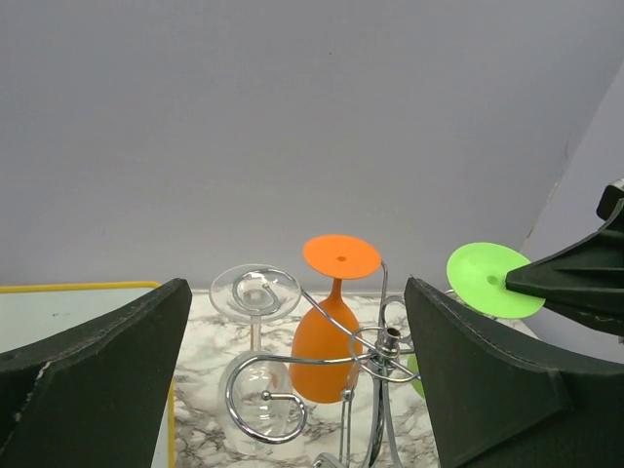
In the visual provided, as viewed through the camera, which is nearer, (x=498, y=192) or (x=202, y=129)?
(x=202, y=129)

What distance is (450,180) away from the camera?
818mm

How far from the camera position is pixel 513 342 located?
0.084m

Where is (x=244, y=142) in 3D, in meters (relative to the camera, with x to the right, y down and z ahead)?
(-0.124, -0.167, 0.664)

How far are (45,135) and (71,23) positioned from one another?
0.559 ft

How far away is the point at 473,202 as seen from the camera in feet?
2.845

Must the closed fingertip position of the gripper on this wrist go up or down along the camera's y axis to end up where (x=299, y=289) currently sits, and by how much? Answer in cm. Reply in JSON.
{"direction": "down", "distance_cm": 2.2}

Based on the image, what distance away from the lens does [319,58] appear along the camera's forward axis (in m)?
0.619

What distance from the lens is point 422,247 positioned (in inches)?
35.47

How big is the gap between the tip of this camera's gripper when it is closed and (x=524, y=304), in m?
0.209

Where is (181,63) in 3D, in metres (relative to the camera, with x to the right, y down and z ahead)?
(-0.203, -0.266, 0.576)

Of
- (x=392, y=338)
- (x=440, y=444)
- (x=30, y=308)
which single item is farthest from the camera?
(x=30, y=308)

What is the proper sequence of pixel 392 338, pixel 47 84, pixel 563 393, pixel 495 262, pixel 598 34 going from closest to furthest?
pixel 563 393
pixel 392 338
pixel 495 262
pixel 47 84
pixel 598 34

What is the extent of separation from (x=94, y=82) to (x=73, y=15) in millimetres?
86

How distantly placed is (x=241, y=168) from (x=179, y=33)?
228 millimetres

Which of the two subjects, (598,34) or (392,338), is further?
(598,34)

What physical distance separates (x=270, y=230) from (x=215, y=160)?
17.9cm

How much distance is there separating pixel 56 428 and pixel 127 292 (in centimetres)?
36.3

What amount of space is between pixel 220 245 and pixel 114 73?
345mm

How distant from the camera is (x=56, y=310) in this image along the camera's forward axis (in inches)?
14.78

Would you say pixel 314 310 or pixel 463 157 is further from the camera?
pixel 463 157

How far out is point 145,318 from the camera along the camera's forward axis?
0.360ft

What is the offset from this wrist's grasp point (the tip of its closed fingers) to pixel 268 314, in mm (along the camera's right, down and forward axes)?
(-28, 38, 138)

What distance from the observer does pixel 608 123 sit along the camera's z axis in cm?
79.8

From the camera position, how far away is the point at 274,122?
0.658 m

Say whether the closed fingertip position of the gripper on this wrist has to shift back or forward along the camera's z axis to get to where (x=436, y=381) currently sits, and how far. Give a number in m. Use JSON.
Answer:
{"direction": "back", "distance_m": 0.035}

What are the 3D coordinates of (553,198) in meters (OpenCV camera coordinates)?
(0.576, -0.098, 0.916)
